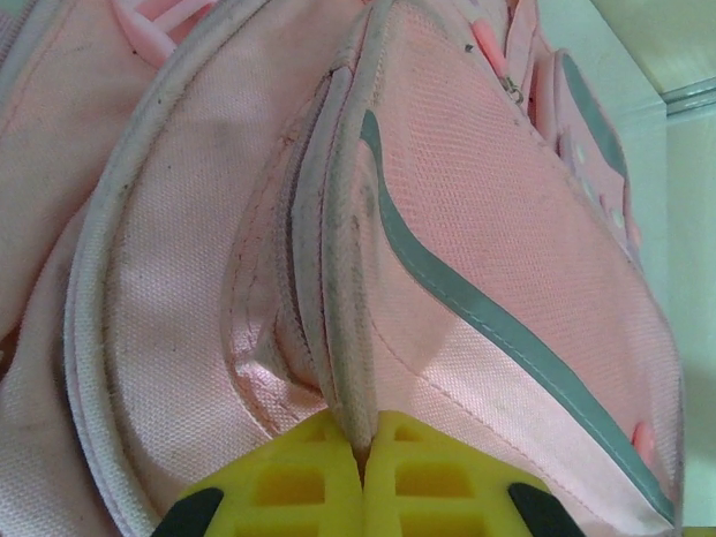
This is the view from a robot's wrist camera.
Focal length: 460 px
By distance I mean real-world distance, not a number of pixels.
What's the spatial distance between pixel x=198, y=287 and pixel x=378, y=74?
2.8 inches.
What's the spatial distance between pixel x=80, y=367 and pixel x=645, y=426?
8.0 inches.
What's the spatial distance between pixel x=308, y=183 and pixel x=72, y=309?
2.5 inches.
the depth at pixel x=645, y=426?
7.3 inches.
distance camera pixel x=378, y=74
4.2 inches.
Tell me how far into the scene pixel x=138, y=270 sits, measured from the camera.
4.4 inches.
